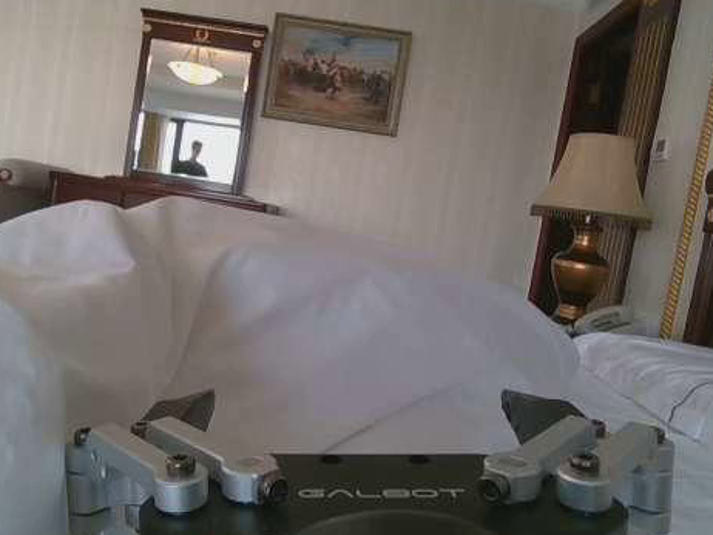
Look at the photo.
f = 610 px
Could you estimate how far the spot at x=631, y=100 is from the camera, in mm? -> 2578 mm, roughly.
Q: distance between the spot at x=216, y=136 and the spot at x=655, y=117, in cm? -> I'd say 227.6 cm.
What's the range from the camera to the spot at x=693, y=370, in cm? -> Depth: 125.9 cm.
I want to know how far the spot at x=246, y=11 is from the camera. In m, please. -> That's 3.475 m.
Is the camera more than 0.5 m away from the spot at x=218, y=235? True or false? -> false
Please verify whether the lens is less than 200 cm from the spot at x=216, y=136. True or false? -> false
